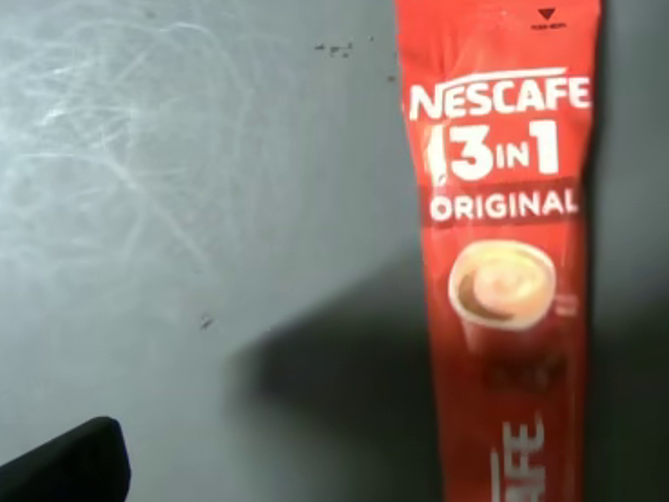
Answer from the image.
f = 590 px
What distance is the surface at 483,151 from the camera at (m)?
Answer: Roughly 0.095 m
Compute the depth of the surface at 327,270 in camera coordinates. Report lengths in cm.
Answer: Roughly 11.1 cm
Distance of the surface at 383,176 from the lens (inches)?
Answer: Roughly 4.1 in
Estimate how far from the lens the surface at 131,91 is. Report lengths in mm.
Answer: Roughly 108 mm
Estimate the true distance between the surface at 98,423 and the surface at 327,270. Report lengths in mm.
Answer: Roughly 45 mm
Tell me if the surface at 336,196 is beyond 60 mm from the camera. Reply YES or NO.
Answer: YES
